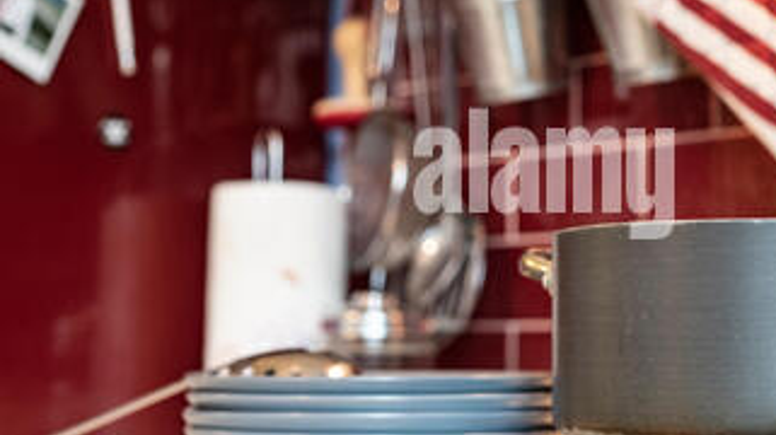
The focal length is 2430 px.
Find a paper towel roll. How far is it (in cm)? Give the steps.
Location: (271, 267)
Edge pixels: (240, 356), (300, 182)
Apparent size = √((300 - 240)² + (356 - 182)²) = 184 px
True size ≈ 16.5 cm
Distance = focal length · true size / apparent size = 2430 · 16.5 / 184 = 217.9 cm
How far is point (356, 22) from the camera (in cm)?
232.0
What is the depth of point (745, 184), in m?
1.987
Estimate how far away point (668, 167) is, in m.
2.061
